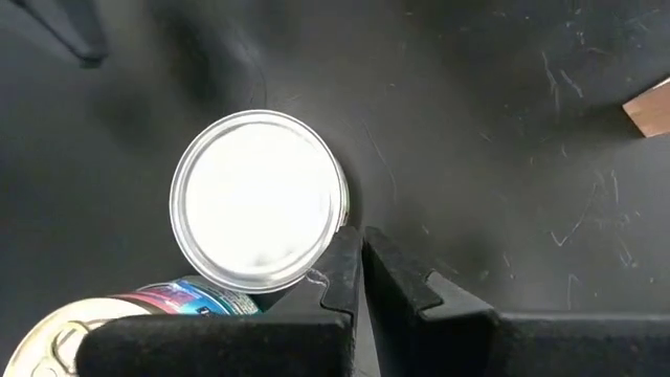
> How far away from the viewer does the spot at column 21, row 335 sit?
Depth: 8.4 inches.
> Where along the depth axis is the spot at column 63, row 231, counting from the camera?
It's 8.5 inches away.
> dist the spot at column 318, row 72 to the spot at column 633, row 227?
My estimate is 7.0 inches.
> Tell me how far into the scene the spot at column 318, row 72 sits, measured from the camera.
The camera is 7.7 inches from the spot at column 318, row 72.
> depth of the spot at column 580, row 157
That's 6.6 inches.
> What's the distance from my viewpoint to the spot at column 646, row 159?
Roughly 6.4 inches.
